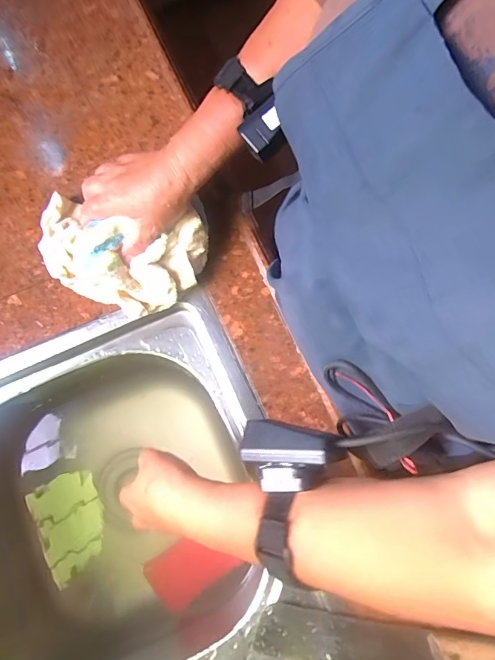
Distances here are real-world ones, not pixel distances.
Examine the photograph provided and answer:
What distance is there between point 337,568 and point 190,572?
0.327 meters

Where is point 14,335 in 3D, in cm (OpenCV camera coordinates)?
(-25.7, 0.6, 45.7)

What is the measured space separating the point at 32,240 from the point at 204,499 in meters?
0.357

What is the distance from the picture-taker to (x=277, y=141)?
1.135ft

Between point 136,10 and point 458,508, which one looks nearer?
point 458,508

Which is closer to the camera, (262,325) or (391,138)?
(391,138)

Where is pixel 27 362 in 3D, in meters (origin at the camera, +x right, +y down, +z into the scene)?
(-0.243, 0.036, 0.458)

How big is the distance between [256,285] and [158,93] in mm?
279

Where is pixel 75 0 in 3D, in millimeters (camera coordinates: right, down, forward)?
(-217, -416, 522)

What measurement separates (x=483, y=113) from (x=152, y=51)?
514 millimetres

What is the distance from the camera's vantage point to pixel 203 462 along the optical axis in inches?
22.16

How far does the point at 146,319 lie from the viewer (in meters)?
0.474

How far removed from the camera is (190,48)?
137.9 centimetres

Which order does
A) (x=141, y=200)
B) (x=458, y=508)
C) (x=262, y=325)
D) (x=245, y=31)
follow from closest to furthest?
(x=458, y=508)
(x=141, y=200)
(x=262, y=325)
(x=245, y=31)

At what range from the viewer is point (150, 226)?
41.3 centimetres

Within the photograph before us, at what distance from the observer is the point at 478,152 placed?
0.159 meters

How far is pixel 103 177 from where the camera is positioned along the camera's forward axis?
42.4 cm

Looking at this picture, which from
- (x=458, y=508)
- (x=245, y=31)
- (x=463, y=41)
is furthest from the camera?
(x=245, y=31)

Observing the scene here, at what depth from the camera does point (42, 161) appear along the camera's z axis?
494mm

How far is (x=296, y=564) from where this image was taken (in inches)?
10.25

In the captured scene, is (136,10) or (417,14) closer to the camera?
(417,14)

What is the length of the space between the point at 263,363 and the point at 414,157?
1.010 ft

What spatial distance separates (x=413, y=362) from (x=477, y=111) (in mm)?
100
